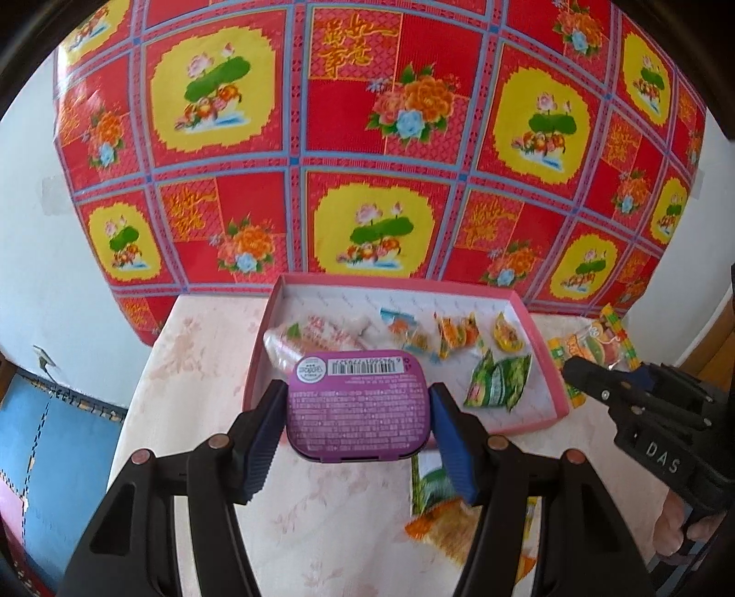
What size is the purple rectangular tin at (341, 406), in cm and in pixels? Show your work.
Real span ≈ 5.8 cm
Edges: (286, 408), (431, 405)
Apparent span = √((431 - 286)² + (408 - 405)²) = 145 px
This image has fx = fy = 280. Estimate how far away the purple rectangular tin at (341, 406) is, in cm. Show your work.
Distance = focal length · real span / apparent span = 280 · 5.8 / 145 = 11.2 cm
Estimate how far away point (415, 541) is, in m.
0.15
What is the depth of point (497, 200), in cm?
23.4
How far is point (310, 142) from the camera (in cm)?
19.7
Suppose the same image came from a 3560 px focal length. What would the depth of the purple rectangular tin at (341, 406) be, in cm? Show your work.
Distance = focal length · real span / apparent span = 3560 · 5.8 / 145 = 142.4 cm
